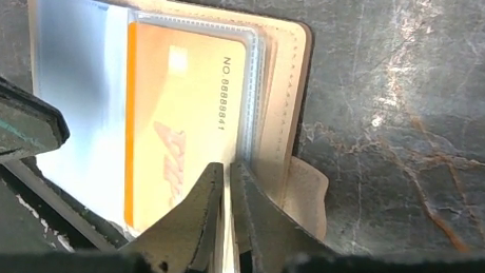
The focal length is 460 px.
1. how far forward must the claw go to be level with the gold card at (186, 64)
Approx. 0.03 m
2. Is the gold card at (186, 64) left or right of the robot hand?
Left
